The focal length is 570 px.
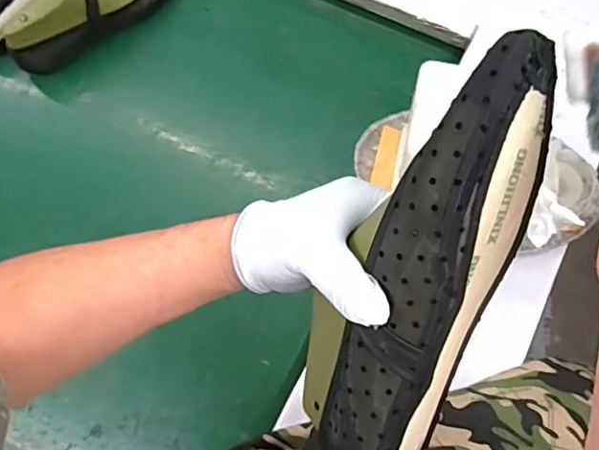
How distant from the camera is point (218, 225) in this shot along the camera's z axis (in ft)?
1.27

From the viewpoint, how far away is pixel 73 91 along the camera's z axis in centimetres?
95.8

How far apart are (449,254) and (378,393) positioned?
9.9 cm

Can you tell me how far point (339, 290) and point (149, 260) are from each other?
132 mm

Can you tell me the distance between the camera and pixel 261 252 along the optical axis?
0.36 m

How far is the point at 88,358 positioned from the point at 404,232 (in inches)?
9.27

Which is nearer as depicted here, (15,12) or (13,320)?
(13,320)

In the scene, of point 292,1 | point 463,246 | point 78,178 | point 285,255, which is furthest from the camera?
point 292,1

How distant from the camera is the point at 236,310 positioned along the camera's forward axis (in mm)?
793

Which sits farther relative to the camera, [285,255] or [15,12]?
[15,12]

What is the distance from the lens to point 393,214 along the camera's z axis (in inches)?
12.15

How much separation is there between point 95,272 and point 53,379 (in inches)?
3.18

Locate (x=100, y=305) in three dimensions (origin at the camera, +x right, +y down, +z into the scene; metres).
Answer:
(-0.122, 0.050, 0.367)

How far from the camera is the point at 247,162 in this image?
2.878 ft

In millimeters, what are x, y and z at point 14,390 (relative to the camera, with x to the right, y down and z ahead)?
(-180, 106, 381)

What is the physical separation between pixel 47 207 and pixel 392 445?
68.0 cm

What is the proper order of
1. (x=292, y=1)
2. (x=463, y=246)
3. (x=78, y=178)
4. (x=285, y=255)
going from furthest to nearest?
(x=292, y=1)
(x=78, y=178)
(x=285, y=255)
(x=463, y=246)

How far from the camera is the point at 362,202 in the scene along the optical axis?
1.172ft

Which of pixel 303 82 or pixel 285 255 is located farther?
pixel 303 82

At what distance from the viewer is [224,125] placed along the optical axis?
2.984ft

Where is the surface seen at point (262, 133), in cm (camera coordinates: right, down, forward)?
(-5.5, -14.1, 90.2)

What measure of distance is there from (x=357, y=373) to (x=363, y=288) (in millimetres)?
58

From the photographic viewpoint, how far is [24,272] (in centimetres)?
38.3
